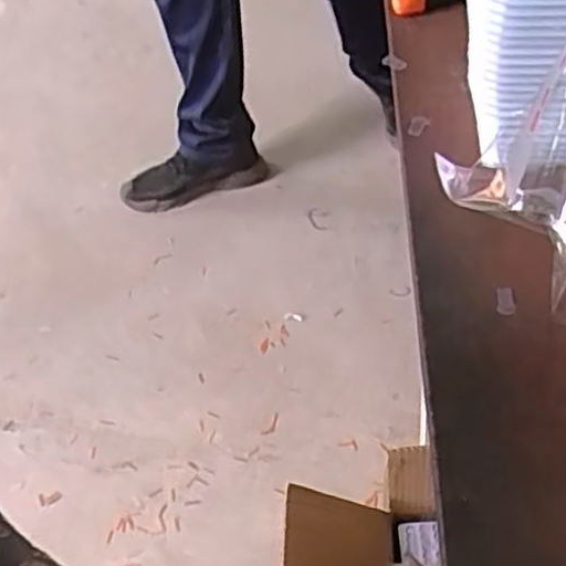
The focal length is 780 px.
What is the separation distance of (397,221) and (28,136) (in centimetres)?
79.9

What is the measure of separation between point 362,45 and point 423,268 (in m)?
1.089

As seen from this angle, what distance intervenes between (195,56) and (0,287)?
0.527 m

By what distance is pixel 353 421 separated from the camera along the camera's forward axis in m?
1.192

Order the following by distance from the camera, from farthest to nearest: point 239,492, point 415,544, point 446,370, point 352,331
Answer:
point 352,331, point 239,492, point 415,544, point 446,370

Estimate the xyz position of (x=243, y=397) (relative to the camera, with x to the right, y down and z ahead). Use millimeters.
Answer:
(-60, 182, 1239)

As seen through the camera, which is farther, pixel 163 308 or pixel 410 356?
pixel 163 308

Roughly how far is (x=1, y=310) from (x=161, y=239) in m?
0.299

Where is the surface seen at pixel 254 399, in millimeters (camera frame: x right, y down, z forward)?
(-43, 185, 1234)

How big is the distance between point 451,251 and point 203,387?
902 mm

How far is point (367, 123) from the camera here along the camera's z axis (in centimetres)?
160.2

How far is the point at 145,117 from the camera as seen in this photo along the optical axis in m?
1.718

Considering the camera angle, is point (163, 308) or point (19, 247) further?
point (19, 247)

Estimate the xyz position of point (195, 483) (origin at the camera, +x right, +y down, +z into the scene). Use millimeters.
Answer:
(-128, 297, 1152)

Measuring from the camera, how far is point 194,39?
140.4cm

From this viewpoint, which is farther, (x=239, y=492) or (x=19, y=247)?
(x=19, y=247)

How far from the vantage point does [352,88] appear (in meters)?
1.558

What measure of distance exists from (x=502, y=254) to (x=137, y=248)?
118.5 cm

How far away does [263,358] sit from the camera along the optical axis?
4.255 ft

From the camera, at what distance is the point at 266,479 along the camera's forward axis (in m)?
1.137

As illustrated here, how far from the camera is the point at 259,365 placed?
129.4 cm

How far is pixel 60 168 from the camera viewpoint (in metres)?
1.700

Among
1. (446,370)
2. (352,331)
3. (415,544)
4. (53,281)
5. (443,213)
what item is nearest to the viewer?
(446,370)
